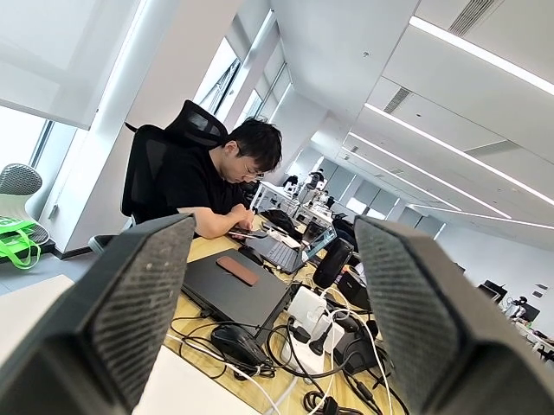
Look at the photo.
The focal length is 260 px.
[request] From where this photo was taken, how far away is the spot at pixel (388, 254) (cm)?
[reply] 7.4 cm
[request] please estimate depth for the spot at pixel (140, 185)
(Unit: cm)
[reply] 91.4 cm
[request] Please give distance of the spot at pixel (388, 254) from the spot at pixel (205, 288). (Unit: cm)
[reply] 58.0 cm
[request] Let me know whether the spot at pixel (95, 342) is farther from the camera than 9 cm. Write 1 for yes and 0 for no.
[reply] 0
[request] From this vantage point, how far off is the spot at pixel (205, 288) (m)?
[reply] 0.598 m
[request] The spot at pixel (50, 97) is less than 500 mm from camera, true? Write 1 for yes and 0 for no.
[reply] 0
